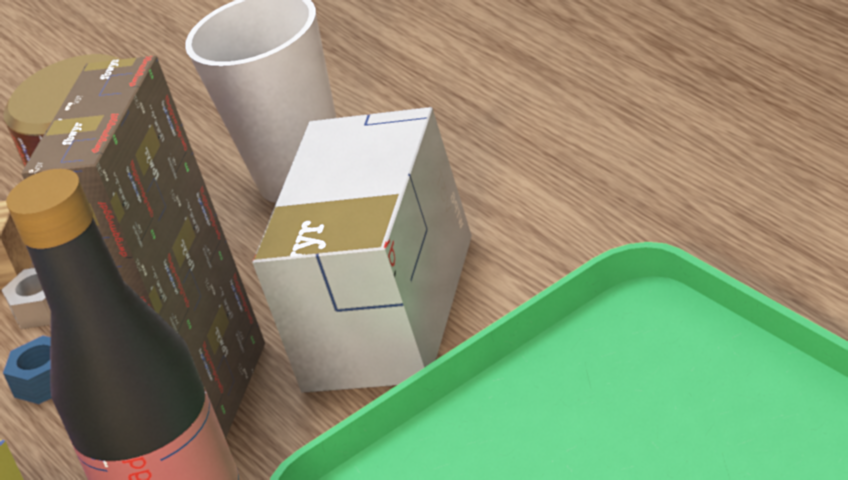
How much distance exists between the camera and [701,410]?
1075 mm

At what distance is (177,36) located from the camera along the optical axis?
151.2 centimetres

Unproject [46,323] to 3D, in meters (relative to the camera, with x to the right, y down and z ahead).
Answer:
(-0.204, 0.045, 1.278)

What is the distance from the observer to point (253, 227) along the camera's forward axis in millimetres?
1305

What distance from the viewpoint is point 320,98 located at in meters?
1.287

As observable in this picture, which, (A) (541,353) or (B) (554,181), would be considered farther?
(B) (554,181)

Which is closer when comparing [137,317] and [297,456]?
[137,317]

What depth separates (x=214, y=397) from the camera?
114.6cm

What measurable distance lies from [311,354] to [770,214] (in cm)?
24.2

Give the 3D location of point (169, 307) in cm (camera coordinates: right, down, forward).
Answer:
(-11.9, 3.2, 110.6)

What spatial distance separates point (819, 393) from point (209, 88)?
395 millimetres

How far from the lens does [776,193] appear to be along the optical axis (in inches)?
47.34

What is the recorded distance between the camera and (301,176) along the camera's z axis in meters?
1.174

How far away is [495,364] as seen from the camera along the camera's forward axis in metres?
1.143

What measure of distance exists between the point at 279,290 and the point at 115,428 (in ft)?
0.618

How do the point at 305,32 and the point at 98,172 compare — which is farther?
the point at 305,32

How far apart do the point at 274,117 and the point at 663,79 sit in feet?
0.722

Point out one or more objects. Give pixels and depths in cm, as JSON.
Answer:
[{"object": "cup", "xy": [266, 83], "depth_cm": 126.0}, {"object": "box", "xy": [364, 250], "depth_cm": 110.7}]
